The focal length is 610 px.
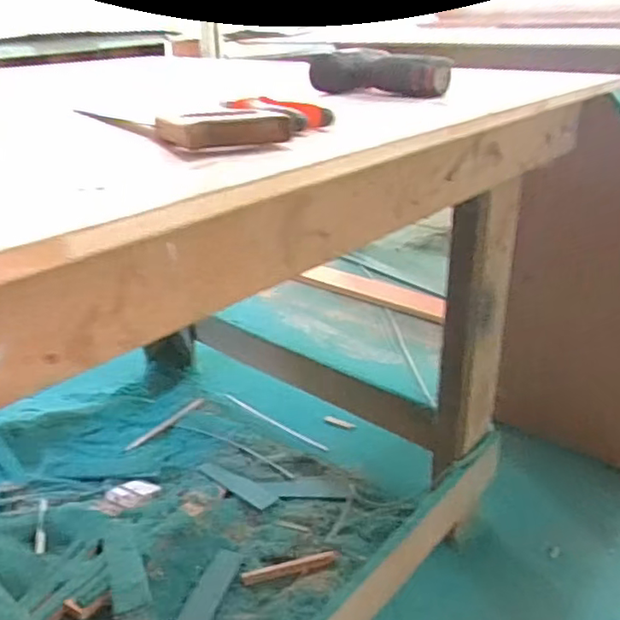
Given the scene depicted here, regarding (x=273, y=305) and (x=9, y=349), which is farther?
(x=273, y=305)

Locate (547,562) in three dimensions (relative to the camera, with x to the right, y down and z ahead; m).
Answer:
(0.434, 0.460, 1.114)

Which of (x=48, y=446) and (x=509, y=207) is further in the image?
(x=48, y=446)

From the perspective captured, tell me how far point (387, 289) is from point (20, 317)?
1.949 meters

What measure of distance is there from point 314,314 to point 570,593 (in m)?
1.167

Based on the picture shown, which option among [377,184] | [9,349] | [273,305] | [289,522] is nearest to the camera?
[9,349]

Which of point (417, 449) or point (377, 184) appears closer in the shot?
point (377, 184)

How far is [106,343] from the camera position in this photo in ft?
1.392

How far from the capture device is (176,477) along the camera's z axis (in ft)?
4.207

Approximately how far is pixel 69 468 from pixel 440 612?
0.803 metres

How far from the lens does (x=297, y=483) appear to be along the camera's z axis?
1.270 metres

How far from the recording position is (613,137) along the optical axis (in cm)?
110.2

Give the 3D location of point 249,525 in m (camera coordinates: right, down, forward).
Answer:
(-0.117, 0.421, 1.191)

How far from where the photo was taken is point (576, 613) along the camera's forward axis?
103.1 centimetres

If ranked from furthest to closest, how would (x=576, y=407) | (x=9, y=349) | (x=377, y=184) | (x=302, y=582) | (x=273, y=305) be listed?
1. (x=273, y=305)
2. (x=576, y=407)
3. (x=302, y=582)
4. (x=377, y=184)
5. (x=9, y=349)

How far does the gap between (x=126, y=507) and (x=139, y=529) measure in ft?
0.232

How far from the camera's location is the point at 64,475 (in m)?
1.282

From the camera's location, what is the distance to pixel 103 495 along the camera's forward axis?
1.220 metres

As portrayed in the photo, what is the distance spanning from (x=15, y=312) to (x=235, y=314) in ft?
5.037

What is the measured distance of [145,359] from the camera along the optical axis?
167.9 centimetres

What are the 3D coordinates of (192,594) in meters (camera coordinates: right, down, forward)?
(-0.201, 0.488, 1.047)

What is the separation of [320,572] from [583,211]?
86.6cm

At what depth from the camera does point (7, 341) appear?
0.372 meters
